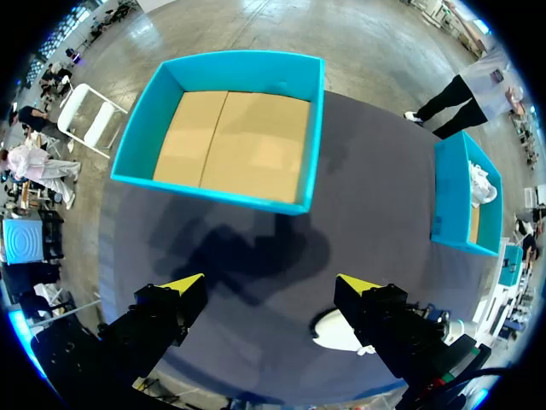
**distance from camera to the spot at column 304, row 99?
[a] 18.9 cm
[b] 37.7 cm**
[b]

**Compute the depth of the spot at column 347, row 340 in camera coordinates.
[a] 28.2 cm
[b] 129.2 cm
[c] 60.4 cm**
[a]

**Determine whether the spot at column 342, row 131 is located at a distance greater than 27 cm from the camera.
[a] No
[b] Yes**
[b]

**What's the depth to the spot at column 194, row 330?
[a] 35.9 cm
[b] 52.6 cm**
[a]

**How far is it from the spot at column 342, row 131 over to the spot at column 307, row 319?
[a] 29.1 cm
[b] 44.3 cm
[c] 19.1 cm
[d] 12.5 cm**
[b]

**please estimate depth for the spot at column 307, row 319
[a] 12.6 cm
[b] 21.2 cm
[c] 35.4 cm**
[c]

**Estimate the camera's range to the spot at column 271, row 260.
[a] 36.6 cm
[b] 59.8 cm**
[a]

